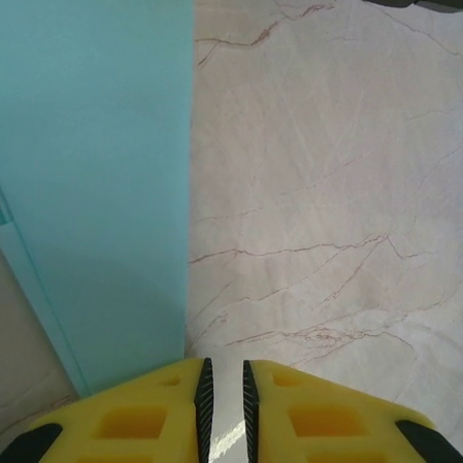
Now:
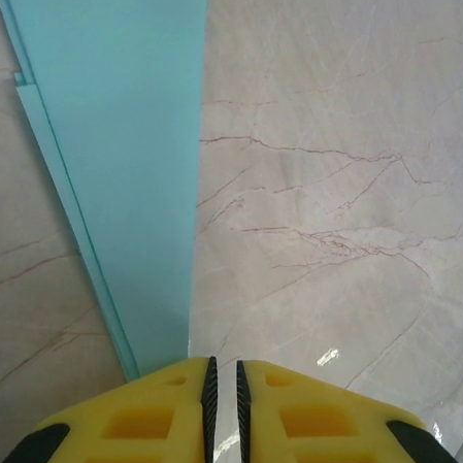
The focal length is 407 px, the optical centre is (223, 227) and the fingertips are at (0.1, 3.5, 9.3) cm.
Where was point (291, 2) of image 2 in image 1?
[279, 103]
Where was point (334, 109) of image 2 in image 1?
[321, 203]
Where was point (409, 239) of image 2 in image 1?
[394, 316]
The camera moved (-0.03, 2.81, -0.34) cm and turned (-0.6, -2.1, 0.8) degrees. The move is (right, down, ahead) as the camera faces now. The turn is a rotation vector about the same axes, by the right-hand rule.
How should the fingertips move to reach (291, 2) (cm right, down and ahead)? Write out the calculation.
Same point in image 1: (279, 103)
Lens distortion: small
Corrected for the turn = (279, 103) rotated by (0.6, 2.1, -0.8) degrees = (293, 97)
Disparity in y = 97 − 2 = 95 px
Pixels from centre = 97 − 227 = -130 px
Depth = (focal length × move down − pixels from centre × move ahead) / disparity = (407 × 2.81 − (-130) × (-0.34)) / 95 = (1143.67 − 44.2) / 95 = 1099.47 / 95 = 11.6 cm
Right of the camera = (x − centre x) × depth / focal length = (291 − 223) × 11.6 / 407 = 1.9 cm
Down from the camera = (y − centre y) × depth / focal length = (2 − 227) × 11.6 / 407 = -6.4 cm
From the fingertips = (right, down, depth) − fingertips = (1.9, -6.4, 11.6) − (0.1, 3.5, 9.3) = (1.8, -9.9, 2.3) cm
Would the fingertips close on that exact spot? no
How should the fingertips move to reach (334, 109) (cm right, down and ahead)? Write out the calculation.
Same point in image 1: (321, 203)
Lens distortion: small
Corrected for the turn = (321, 203) rotated by (0.6, 2.1, -0.8) degrees = (337, 197)
Disparity in y = 197 − 109 = 88 px
Pixels from centre = 197 − 227 = -30 px
Depth = (focal length × move down − pixels from centre × move ahead) / disparity = (407 × 2.81 − (-30) × (-0.34)) / 88 = (1143.67 − 10.2) / 88 = 1133.47 / 88 = 12.9 cm
Right of the camera = (x − centre x) × depth / focal length = (334 − 223) × 12.9 / 407 = 3.5 cm
Down from the camera = (y − centre y) × depth / focal length = (109 − 227) × 12.9 / 407 = -3.7 cm
From the fingertips = (right, down, depth) − fingertips = (3.5, -3.7, 12.9) − (0.1, 3.5, 9.3) = (3.4, -7.2, 3.6) cm
Would the fingertips close on that exact spot? no
